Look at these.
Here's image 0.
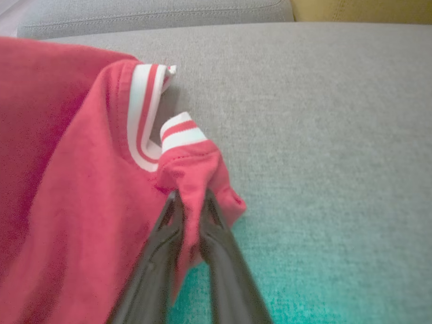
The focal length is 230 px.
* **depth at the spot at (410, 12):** 37 cm
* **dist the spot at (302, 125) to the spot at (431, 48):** 18 cm
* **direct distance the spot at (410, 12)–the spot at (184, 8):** 34 cm
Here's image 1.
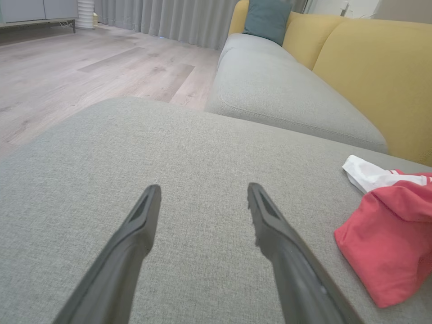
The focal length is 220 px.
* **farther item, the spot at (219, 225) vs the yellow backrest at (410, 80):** the yellow backrest at (410, 80)
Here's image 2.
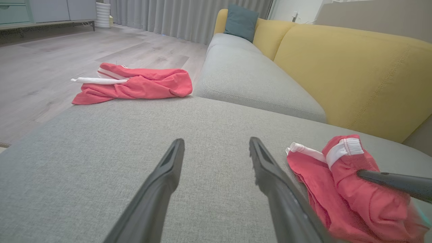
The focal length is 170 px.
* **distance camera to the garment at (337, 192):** 22 cm
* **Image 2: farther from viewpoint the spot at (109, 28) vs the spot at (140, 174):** the spot at (109, 28)
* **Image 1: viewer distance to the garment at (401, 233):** 21 cm
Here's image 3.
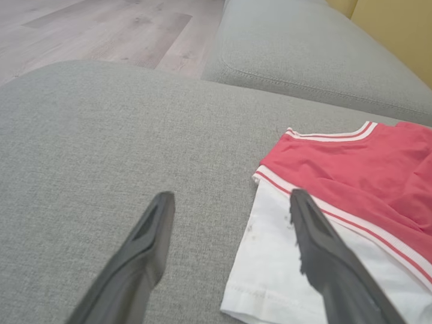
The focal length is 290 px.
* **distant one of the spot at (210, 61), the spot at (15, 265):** the spot at (210, 61)
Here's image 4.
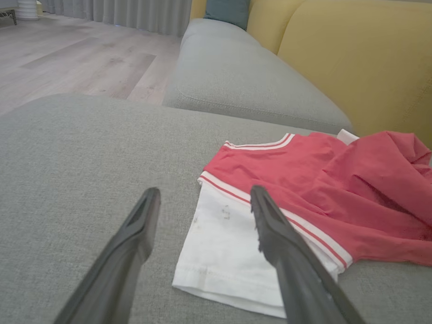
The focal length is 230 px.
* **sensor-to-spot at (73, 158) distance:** 25 cm
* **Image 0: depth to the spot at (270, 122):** 15 cm
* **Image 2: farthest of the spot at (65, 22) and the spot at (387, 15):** the spot at (65, 22)
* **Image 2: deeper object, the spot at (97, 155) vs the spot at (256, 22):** the spot at (256, 22)
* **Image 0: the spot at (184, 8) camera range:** 41 cm
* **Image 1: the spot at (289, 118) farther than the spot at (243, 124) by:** 20 cm
